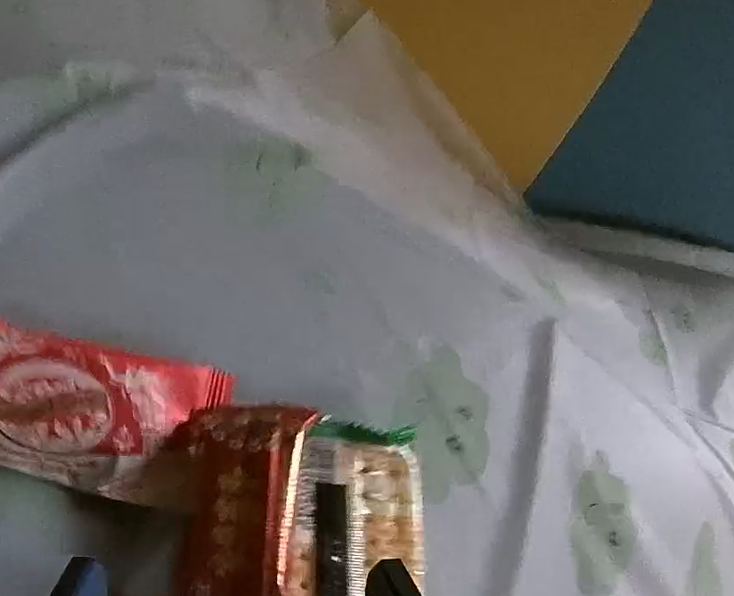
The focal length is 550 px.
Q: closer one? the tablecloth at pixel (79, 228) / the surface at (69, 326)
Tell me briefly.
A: the surface at (69, 326)
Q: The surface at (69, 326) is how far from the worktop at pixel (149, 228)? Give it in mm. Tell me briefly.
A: About 54 mm, straight-line.
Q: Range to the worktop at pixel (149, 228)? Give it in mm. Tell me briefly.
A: The camera is 196 mm from the worktop at pixel (149, 228).
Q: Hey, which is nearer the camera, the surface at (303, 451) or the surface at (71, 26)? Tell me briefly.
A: It looks like the surface at (303, 451) is nearer.
